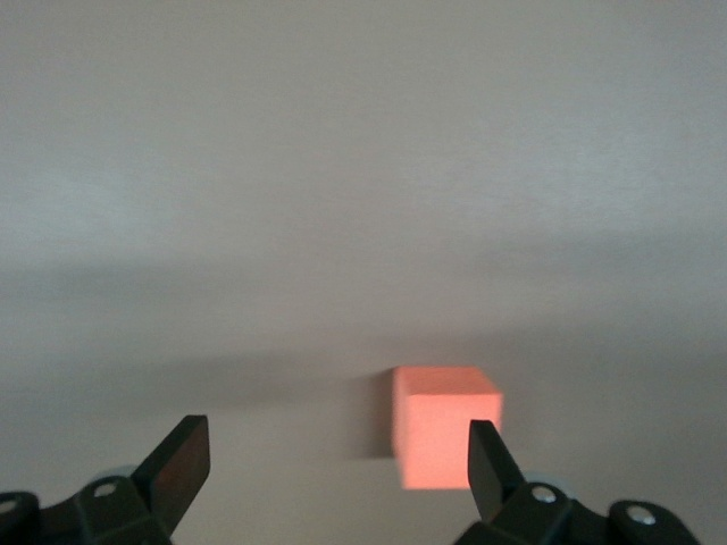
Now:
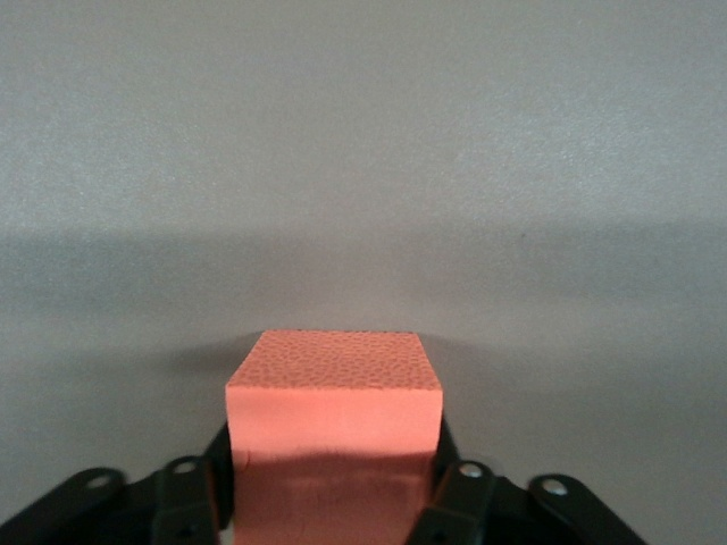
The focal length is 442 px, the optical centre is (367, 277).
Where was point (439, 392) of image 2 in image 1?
[501, 394]
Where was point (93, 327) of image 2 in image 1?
[311, 369]
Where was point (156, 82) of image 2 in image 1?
[346, 245]
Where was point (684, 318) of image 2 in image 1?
[617, 351]
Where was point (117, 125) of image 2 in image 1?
[326, 266]
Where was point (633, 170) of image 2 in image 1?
[586, 278]
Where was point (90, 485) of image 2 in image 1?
on the gripper
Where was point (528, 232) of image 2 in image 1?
[534, 311]
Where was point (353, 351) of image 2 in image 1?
[453, 376]
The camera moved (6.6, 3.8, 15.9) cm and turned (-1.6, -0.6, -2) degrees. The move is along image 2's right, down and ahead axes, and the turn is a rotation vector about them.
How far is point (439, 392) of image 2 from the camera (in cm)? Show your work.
Same point in image 1: (501, 394)
Lens distortion: small
Without the rotation = (501, 394) rotated by (1.6, 0.6, 2) degrees = (501, 386)
Shift in x = 501 - 439 = 62 px
Pixels from centre = 501 - 367 = 134 px
Depth = (focal length * move right - pixels from centre * move ahead) / shift = (442 * 6.6 - 134 * 15.9) / 62 = (2917.2 - 2130.6) / 62 = 786.6 / 62 = 12.7 cm
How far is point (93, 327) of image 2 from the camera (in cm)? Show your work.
Same point in image 1: (311, 369)
Lens distortion: small
Without the rotation = (311, 369) rotated by (1.6, 0.6, 2) degrees = (313, 354)
Shift in x = 313 - 93 = 220 px
Pixels from centre = 313 - 367 = -54 px
Depth = (focal length * move right - pixels from centre * move ahead) / shift = (442 * 6.6 - (-54) * 15.9) / 220 = (2917.2 - (-858.6)) / 220 = 3775.8 / 220 = 17.2 cm
